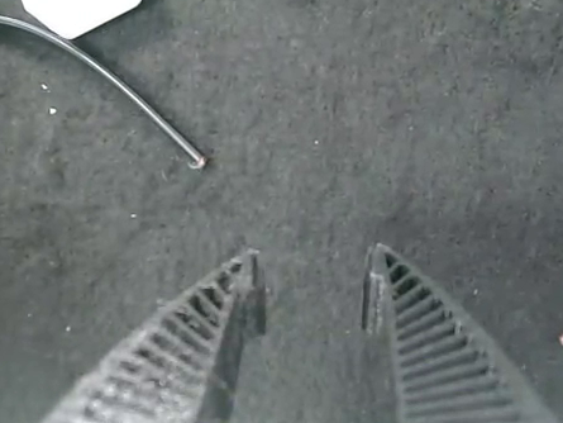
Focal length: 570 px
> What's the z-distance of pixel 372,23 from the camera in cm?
roughly 16.8 centimeters
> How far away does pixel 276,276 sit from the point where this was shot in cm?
roughly 16.7 centimeters
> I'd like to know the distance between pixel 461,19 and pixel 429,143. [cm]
roughly 3.7 centimeters
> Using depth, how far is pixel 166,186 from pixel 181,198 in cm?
roughly 0.6 centimeters
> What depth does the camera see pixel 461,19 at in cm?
roughly 16.2 centimeters
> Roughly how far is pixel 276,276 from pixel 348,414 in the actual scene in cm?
roughly 4.3 centimeters
